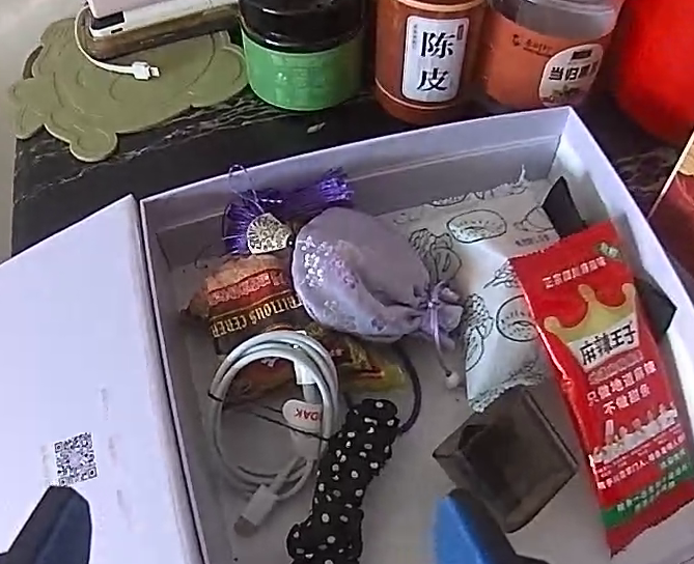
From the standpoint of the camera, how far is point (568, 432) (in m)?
0.307

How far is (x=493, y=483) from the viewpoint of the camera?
28.7 centimetres

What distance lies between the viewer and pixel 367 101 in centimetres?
42.7

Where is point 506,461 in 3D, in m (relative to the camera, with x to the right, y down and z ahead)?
(0.078, 0.084, 0.290)

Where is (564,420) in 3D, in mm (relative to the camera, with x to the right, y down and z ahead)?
(114, 69, 309)

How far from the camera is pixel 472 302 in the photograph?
1.066 ft

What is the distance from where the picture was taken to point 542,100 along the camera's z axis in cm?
39.9

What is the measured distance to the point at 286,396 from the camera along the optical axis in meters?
0.327

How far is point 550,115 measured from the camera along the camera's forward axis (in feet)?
1.184

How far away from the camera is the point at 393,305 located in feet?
1.039

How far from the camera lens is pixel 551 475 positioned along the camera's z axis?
0.934 feet
